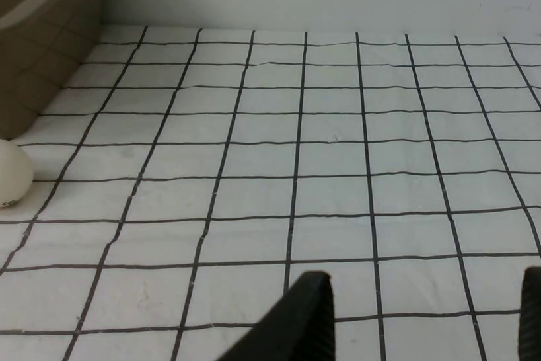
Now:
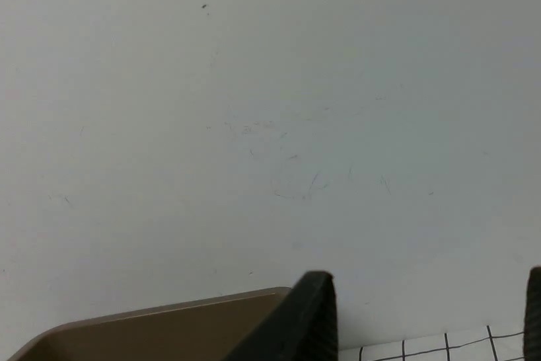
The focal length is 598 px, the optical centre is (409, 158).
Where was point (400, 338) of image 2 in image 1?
[250, 27]
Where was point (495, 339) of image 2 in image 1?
[363, 45]
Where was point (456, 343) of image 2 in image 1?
[317, 42]
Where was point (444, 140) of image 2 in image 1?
out of view
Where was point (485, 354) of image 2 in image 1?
[348, 56]
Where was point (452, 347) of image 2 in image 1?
[311, 45]
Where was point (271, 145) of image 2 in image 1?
out of view
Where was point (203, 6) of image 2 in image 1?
out of view
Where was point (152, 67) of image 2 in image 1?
out of view
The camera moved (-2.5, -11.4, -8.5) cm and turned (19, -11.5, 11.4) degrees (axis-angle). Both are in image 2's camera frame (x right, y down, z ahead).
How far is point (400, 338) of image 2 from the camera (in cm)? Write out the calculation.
Same point in image 1: (250, 27)
Lens distortion: small
Corrected for the turn = (250, 27) rotated by (-19, 11.5, -11.4) degrees = (373, 249)
Shift in y = 249 - 338 = -89 px
Pixels from centre = 249 - 158 = 91 px
Depth = (focal length * move down - pixels from centre * move ahead) / shift = (598 * (-11.4) - 91 * (-8.5)) / (-89) = (-6817.2 - (-773.5)) / (-89) = -6043.7 / (-89) = 67.9 cm
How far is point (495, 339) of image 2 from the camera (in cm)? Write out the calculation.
Same point in image 1: (363, 45)
Lens distortion: small
Corrected for the turn = (363, 45) rotated by (-19, 11.5, -11.4) degrees = (482, 244)
Shift in y = 244 - 339 = -95 px
Pixels from centre = 244 - 158 = 86 px
Depth = (focal length * move down - pixels from centre * move ahead) / shift = (598 * (-11.4) - 86 * (-8.5)) / (-95) = (-6817.2 - (-731)) / (-95) = -6086.2 / (-95) = 64.1 cm
